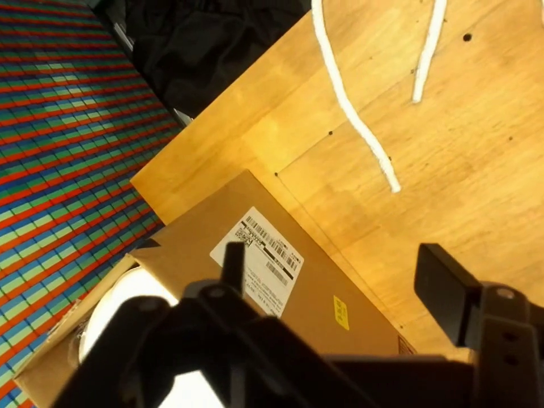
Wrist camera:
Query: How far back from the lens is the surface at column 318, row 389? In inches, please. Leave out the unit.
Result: 3.0
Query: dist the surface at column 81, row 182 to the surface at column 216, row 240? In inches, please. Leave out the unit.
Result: 25.6
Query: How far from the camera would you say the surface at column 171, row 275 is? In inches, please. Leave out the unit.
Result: 14.5
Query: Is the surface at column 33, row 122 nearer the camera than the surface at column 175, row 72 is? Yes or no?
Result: Yes
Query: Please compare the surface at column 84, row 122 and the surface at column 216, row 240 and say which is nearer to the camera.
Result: surface at column 216, row 240
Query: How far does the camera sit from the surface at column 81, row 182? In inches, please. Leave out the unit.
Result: 37.9
